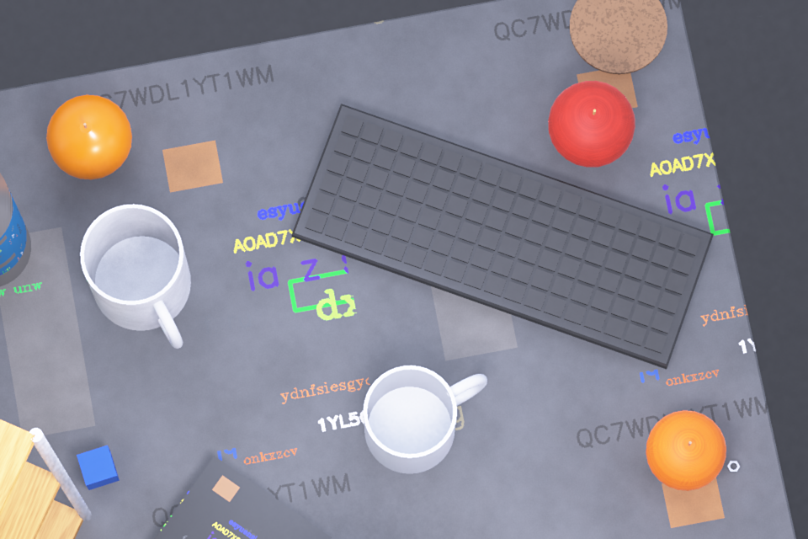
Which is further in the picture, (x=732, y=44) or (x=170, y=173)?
(x=732, y=44)

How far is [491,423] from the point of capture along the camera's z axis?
2.98 metres

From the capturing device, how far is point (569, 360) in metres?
2.99

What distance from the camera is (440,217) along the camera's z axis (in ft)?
9.87

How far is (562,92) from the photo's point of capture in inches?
118.16

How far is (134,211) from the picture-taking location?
2.92 m

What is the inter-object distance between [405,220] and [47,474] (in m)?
0.45

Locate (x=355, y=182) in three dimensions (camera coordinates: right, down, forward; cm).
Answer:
(-4.4, -7.9, 301.5)

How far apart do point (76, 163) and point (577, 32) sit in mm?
475

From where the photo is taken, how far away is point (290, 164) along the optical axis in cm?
303.2

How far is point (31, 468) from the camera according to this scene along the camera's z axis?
2751 millimetres

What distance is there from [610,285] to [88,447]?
1.603ft

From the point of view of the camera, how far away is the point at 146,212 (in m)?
2.92

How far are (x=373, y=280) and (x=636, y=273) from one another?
23.7 centimetres

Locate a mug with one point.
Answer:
(137, 269)

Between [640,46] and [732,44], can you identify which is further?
[732,44]

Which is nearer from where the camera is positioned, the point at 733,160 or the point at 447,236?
the point at 447,236

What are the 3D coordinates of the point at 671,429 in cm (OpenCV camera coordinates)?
(23.4, 14.0, 292.0)
